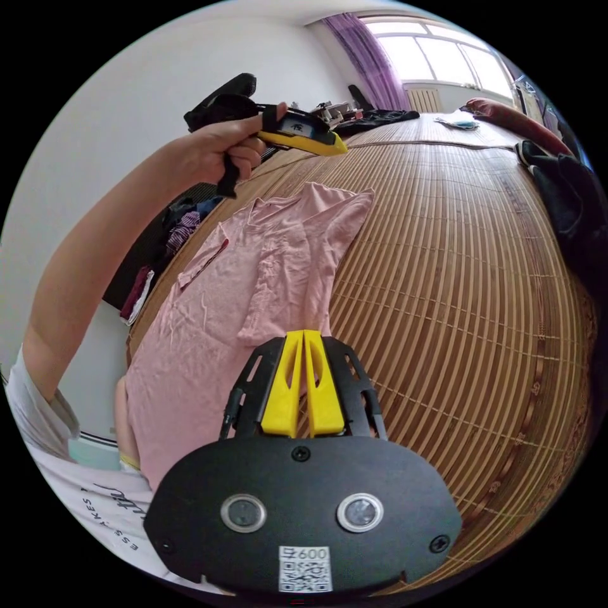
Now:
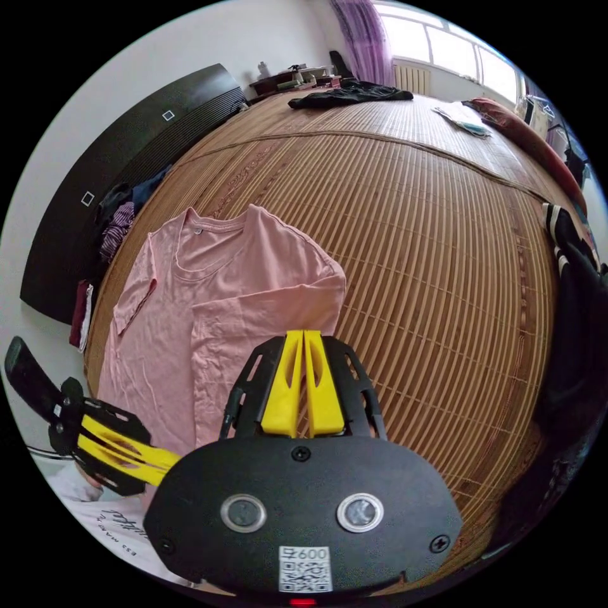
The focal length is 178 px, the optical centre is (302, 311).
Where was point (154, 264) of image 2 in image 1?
[226, 235]
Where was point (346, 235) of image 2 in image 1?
[370, 186]
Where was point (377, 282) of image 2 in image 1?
[392, 200]
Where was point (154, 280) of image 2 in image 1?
[226, 241]
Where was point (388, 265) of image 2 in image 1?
[398, 193]
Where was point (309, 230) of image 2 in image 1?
[346, 189]
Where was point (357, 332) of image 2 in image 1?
[383, 221]
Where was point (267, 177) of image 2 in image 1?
[315, 175]
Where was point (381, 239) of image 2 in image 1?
[392, 184]
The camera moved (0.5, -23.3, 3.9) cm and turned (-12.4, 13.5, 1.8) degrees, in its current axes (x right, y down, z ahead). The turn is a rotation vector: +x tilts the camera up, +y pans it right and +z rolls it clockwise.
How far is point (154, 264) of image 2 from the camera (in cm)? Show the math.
In image 1: (226, 235)
Lens distortion: too large to triangulate
Estimated depth ~ 36.6 cm
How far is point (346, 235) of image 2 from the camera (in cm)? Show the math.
In image 1: (370, 186)
Lens distortion: too large to triangulate
Estimated depth ~ 24.0 cm
